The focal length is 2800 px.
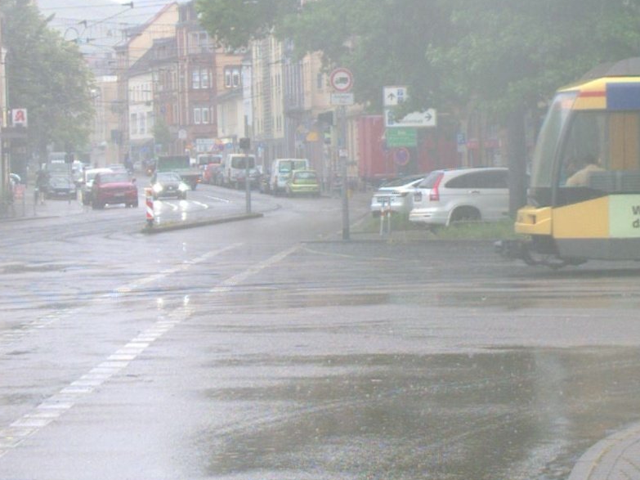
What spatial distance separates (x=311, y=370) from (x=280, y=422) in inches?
186

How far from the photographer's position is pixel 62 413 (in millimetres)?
19609

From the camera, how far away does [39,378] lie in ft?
76.7

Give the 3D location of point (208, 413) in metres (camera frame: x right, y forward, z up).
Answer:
(-0.79, 19.76, -1.21)

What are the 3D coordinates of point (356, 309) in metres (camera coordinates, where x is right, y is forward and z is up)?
(0.42, 32.43, -0.80)

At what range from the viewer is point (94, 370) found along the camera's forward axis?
2427 centimetres

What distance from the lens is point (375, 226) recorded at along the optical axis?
7718 centimetres

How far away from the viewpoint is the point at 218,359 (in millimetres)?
25282

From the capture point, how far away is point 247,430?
60.7ft

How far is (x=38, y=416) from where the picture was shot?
63.4 feet

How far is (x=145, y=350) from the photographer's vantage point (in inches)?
1038

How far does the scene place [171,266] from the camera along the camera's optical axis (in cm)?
7785

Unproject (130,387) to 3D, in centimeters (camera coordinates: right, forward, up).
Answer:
(-150, 2220, -116)
